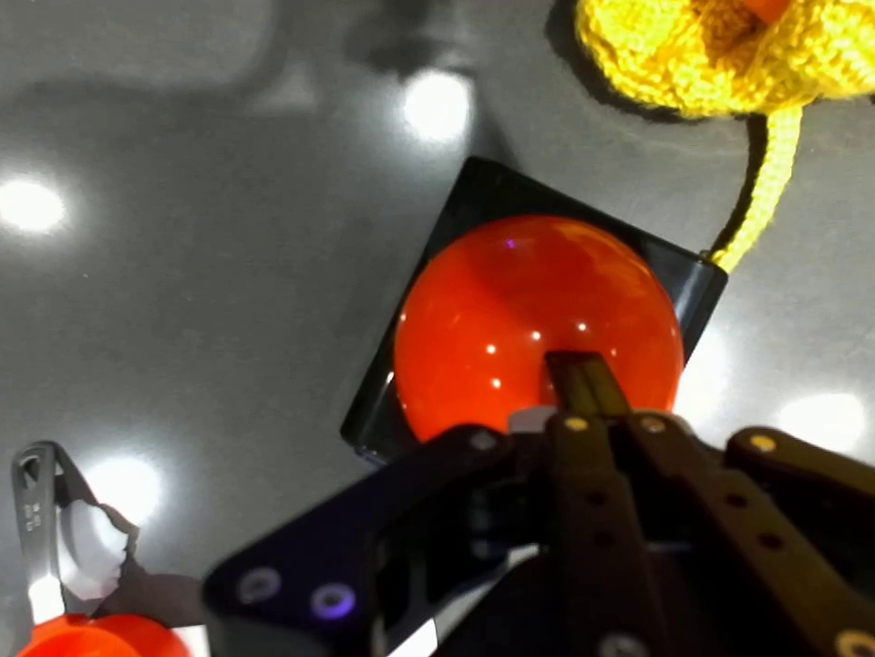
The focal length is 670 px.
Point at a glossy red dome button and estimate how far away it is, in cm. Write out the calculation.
Pixel: (536, 288)
Endpoints: (394, 339), (671, 302)
Span in the image = √((671 - 394)² + (339 - 302)²) = 279 px
Actual span ≈ 8.3 cm
Depth = focal length · actual span / span in the image = 670 · 8.3 / 279 = 19.9 cm
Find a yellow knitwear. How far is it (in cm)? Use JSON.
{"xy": [690, 56], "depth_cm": 26.3}
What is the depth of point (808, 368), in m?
0.293
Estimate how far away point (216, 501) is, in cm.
30.5
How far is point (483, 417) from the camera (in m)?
0.186
